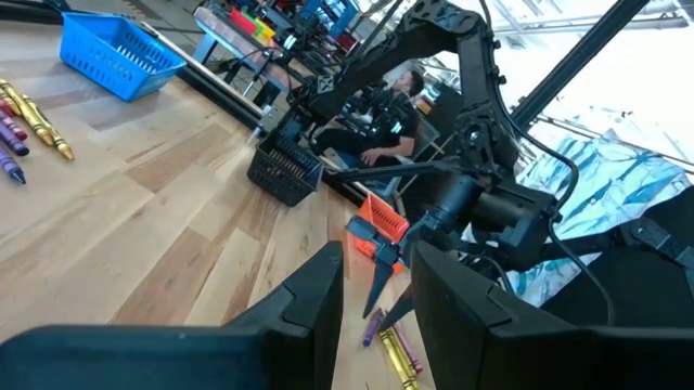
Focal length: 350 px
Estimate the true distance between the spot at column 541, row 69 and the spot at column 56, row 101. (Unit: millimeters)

4080

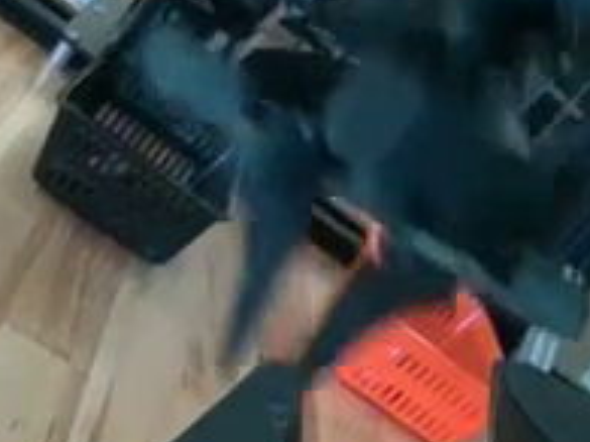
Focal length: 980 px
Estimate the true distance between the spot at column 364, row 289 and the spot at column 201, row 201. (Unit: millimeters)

192

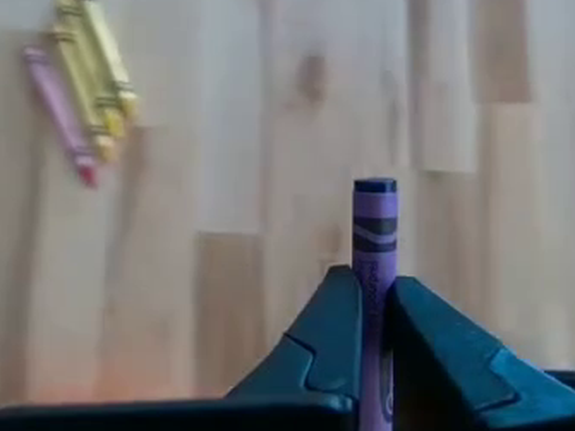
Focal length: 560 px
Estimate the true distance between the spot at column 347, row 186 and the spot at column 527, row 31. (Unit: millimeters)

169

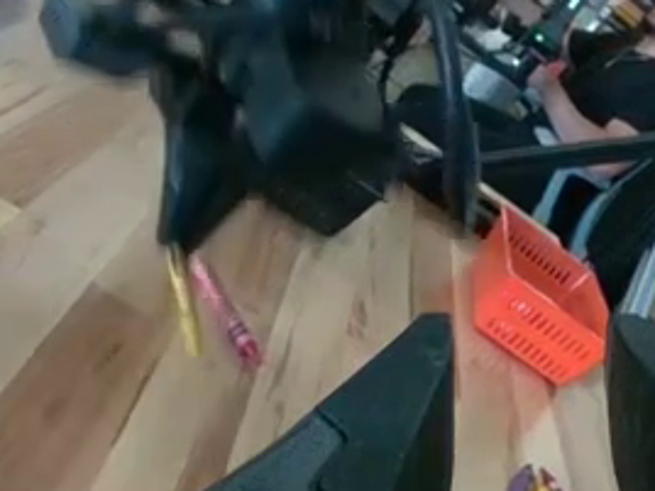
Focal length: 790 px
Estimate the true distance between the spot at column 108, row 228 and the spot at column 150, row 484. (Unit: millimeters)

154

